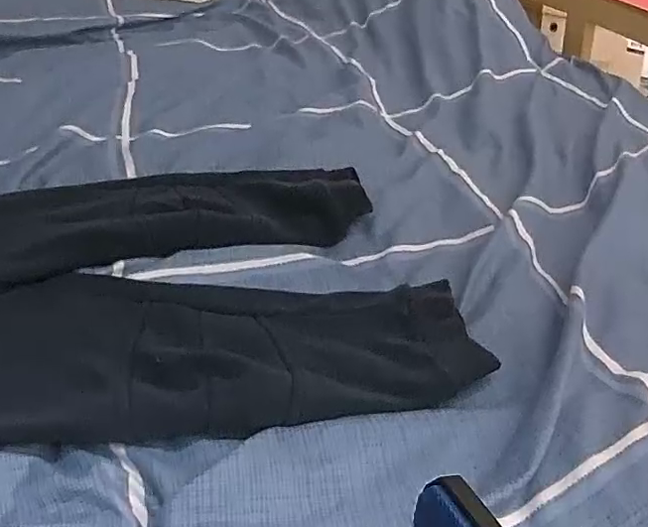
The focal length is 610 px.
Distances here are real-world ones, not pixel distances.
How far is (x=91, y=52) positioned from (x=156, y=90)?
28.2 cm

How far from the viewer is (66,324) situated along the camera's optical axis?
0.36 meters

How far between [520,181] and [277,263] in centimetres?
30.0

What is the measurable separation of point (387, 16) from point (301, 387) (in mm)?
844

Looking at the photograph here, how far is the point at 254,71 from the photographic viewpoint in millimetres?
806

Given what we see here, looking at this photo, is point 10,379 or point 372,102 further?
point 372,102

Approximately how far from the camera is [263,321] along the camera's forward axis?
1.262 ft

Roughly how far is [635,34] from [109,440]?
95.0 cm

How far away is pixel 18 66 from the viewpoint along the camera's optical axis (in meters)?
0.79

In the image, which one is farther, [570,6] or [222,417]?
[570,6]

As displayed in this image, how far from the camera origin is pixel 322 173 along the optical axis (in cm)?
55.9

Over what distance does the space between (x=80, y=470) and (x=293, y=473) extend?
0.10 meters

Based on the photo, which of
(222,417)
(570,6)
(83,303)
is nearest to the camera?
(222,417)

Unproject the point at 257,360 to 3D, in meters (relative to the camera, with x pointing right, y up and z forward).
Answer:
(-0.037, -0.054, 0.339)

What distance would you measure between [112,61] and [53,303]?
19.37 inches

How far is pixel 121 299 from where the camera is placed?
0.39 metres

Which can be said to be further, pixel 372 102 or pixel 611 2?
pixel 611 2

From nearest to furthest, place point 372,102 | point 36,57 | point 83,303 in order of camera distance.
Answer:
point 83,303, point 372,102, point 36,57

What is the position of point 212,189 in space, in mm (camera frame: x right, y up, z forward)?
(-100, 68, 548)

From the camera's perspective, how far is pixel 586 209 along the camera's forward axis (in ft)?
1.89

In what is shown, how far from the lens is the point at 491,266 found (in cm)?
45.3

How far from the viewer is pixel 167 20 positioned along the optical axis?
1.09m

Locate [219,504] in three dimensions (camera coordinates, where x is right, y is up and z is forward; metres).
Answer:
(-0.044, -0.109, 0.260)
